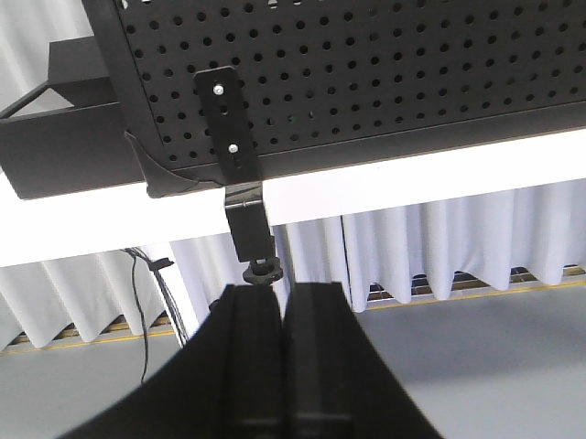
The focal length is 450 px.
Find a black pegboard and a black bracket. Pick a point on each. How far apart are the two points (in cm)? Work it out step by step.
Black pegboard: pixel (339, 70), depth: about 31.9 cm
Black bracket: pixel (216, 84), depth: about 32.1 cm
Difference across the image: about 8.7 cm
Depth difference = 32.1 - 31.9 = 0.2 cm
Distance = sqrt(difference across the image^2 + depth difference^2) = sqrt(8.7^2 + 0.2^2) = 8.7 cm
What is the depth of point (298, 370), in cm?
7.8
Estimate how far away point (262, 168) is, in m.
0.361
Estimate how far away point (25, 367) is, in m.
1.411
